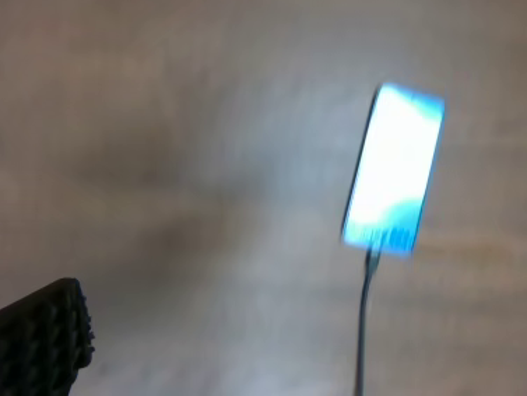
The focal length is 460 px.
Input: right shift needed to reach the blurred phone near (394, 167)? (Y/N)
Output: Y.
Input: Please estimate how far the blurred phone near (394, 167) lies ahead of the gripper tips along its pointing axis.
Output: 13.1in.
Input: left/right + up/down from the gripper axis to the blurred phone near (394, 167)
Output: 3.3in right; 5.9in down.
